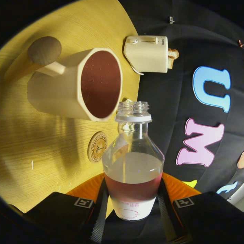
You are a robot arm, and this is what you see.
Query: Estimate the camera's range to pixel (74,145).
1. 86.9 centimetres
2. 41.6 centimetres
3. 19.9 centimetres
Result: 3
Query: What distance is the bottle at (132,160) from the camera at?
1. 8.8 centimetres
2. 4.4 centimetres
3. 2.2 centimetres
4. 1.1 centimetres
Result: 1
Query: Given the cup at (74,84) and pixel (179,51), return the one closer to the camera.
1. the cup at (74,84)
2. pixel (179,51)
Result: 1
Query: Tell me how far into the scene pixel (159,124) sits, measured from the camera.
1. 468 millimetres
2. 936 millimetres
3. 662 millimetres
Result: 3
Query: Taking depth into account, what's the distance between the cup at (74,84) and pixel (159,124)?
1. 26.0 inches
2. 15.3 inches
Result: 1
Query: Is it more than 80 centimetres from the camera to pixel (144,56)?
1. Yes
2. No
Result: 2
